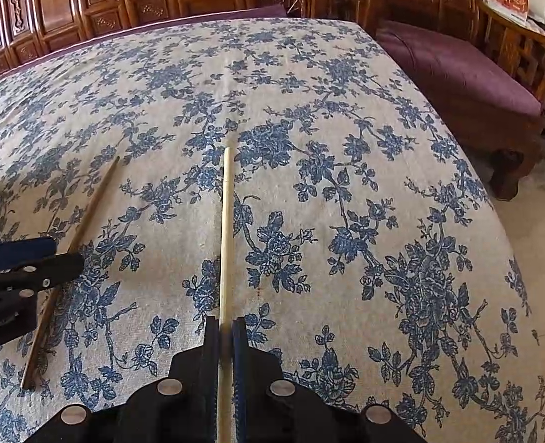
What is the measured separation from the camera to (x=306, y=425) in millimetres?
62

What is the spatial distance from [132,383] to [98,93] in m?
0.381

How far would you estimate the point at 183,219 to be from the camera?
206 millimetres

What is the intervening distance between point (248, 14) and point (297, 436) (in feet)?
3.815

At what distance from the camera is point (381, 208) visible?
0.215 metres

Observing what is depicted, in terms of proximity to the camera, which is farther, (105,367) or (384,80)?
(384,80)

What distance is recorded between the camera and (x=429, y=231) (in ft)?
0.665

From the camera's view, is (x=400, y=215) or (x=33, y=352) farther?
(x=400, y=215)

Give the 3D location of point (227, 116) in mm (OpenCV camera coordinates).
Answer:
(-41, -102, 285)

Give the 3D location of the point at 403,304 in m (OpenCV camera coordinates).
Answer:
(0.080, 0.047, 0.169)

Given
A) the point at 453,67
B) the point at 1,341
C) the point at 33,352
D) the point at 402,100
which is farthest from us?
the point at 453,67

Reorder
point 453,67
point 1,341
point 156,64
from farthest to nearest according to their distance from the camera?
point 453,67 > point 156,64 > point 1,341

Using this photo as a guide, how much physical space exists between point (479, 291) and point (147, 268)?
223 mm

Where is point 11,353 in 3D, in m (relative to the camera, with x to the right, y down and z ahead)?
(-0.172, 0.086, 0.135)

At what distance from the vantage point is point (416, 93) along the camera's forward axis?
1.105 feet

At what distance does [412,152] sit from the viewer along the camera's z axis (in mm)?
258

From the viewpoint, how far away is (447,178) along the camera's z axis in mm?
239

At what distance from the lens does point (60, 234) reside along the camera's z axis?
0.198 m

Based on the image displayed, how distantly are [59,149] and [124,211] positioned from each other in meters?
0.153

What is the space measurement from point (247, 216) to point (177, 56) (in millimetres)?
346

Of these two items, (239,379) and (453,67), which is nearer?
(239,379)

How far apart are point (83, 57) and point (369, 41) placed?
21.78 inches

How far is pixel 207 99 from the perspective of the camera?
311mm
